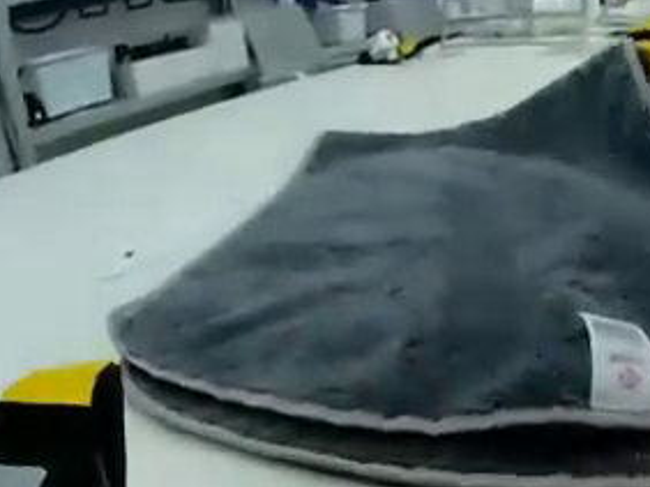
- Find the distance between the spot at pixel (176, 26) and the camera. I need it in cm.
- 263 cm.
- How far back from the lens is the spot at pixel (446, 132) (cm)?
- 47 cm.
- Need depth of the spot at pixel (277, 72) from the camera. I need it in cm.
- 217 cm.
